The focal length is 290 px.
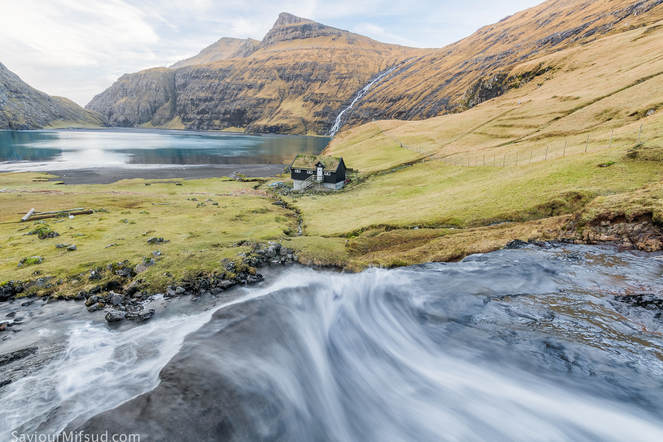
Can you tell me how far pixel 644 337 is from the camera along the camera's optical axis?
42.9 feet

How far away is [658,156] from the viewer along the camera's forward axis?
29938 millimetres

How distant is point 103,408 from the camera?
10.9m

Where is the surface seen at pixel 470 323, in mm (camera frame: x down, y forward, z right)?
(5808, 16625, 7844)

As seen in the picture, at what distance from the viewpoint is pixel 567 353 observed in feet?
43.6

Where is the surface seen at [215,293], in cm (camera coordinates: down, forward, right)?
(504, 2058, -813)

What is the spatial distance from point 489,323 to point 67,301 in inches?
1029

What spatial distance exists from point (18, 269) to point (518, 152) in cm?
7058

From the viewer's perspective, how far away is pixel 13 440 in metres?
9.78

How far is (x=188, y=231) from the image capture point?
31.8m

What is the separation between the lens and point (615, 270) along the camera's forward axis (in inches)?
702

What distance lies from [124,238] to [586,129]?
77.3 meters

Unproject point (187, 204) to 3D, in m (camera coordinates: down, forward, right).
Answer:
(-2.69, 48.06, -23.42)

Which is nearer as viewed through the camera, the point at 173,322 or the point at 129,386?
the point at 129,386

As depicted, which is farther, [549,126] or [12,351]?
[549,126]

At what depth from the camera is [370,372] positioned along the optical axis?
15.2 meters

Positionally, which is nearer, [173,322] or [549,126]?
[173,322]

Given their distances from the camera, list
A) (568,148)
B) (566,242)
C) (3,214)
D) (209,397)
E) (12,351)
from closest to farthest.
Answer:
(209,397), (12,351), (566,242), (3,214), (568,148)

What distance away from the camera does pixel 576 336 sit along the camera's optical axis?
13719 millimetres

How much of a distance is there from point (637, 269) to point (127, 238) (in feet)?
131

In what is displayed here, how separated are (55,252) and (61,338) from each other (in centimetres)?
1354

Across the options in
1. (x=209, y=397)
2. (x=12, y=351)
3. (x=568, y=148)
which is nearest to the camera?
(x=209, y=397)

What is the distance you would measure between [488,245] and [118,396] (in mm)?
24982
